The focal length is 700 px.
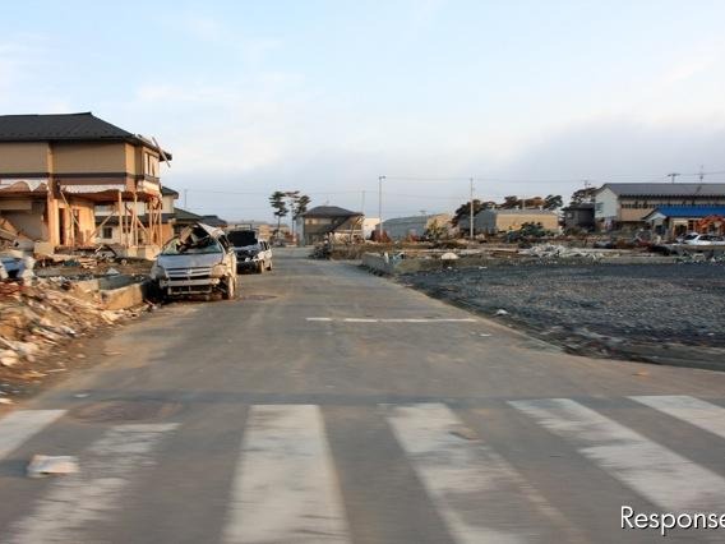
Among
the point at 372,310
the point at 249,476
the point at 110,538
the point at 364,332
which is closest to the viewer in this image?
the point at 110,538

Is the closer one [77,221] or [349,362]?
[349,362]

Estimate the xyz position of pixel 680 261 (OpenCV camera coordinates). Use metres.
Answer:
(17.98, -0.61, 39.59)

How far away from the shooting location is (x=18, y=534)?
411cm

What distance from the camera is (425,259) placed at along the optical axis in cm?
3645

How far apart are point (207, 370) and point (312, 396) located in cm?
217

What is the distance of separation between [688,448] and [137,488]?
4.34 metres

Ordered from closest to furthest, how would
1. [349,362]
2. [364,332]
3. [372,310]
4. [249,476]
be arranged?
[249,476] < [349,362] < [364,332] < [372,310]

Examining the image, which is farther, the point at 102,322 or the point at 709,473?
the point at 102,322

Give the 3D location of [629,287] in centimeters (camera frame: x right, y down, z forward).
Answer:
(793, 47, 2082)

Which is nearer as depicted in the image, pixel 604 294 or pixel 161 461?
pixel 161 461

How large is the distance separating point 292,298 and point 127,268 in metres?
14.3

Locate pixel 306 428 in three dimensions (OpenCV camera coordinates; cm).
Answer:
(-51, 143, 641)

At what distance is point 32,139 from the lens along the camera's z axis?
39.8m

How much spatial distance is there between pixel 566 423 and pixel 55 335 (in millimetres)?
8682

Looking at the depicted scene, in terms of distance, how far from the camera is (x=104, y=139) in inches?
1578

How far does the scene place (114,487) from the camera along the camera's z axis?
4873 mm

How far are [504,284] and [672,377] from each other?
14948 millimetres

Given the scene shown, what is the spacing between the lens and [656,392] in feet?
26.7

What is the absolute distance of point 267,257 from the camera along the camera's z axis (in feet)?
120

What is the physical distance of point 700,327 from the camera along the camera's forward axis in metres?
12.6

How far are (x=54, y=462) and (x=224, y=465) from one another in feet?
4.10

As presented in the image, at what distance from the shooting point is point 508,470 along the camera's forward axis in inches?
208
